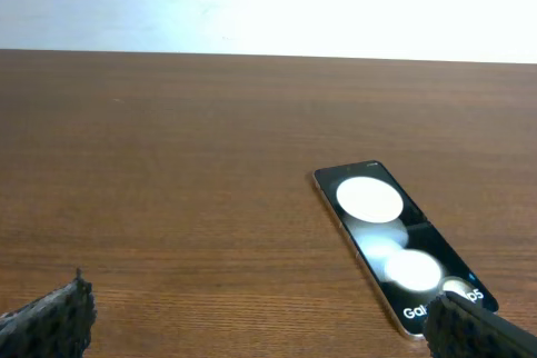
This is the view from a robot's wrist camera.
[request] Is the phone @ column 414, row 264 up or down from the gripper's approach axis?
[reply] Down
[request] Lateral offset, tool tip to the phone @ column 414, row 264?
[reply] Right by 10.8 centimetres
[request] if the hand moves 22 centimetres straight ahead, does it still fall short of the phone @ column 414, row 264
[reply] No
